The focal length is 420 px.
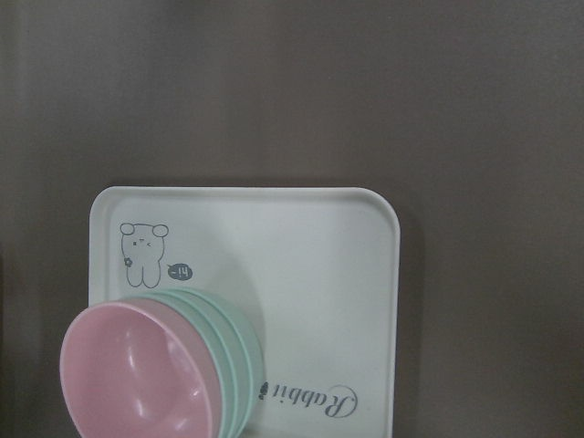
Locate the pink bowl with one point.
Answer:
(137, 374)

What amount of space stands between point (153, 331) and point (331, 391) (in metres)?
0.153

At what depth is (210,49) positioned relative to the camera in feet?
1.244

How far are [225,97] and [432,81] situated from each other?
0.174m

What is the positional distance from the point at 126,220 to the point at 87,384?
0.157 meters

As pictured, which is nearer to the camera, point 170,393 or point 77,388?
point 77,388

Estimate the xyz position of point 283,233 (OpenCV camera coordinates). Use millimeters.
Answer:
(-8, 13, 354)

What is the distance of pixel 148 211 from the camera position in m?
0.409

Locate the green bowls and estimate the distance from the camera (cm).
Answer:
(235, 351), 31.0 cm

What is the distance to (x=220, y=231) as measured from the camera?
378mm

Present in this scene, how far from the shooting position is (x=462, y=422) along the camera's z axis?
11.93 inches

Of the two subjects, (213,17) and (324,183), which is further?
(213,17)

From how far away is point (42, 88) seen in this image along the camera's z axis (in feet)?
1.523

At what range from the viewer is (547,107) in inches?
10.99

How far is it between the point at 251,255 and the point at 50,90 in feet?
0.986

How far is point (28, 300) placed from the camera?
1.577ft

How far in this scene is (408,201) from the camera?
0.315 meters

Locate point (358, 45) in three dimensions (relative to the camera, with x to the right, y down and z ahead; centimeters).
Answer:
(5.0, -13.4, 32.7)
